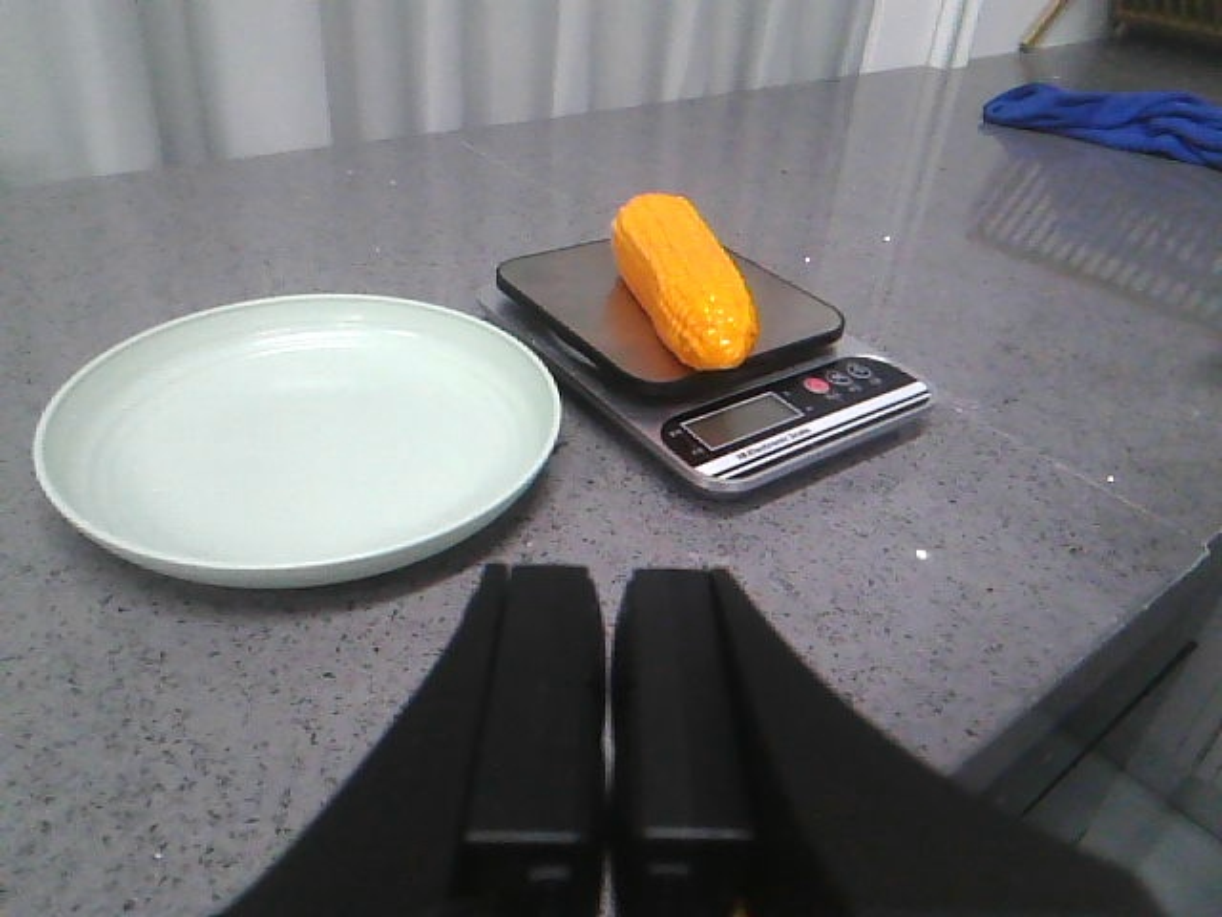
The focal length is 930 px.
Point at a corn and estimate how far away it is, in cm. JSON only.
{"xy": [676, 268], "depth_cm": 42.2}
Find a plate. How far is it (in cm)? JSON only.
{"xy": [287, 440], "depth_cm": 39.5}
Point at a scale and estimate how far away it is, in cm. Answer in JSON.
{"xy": [812, 396], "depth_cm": 43.0}
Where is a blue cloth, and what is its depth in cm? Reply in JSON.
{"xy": [1177, 125], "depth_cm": 91.2}
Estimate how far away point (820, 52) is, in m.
1.048
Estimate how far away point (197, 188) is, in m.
0.648
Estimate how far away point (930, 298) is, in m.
0.562
